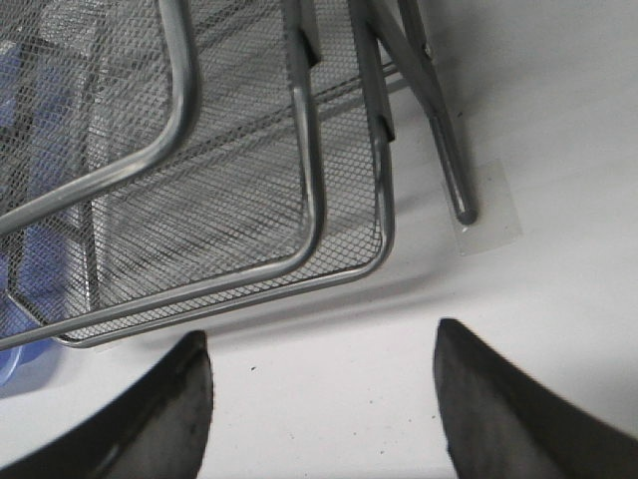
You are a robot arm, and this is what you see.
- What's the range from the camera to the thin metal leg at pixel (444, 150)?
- Approximately 25.0 cm.
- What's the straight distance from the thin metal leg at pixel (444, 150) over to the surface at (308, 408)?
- It's about 15.5 cm.
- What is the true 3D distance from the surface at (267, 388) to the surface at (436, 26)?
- About 22.9 cm, straight-line.
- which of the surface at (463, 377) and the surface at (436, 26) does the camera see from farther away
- That would be the surface at (436, 26).
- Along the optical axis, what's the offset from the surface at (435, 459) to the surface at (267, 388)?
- by 5.4 cm
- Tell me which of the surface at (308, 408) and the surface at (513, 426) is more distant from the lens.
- The surface at (308, 408) is the more distant one.
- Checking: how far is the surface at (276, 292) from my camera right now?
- The depth is 24.0 cm.
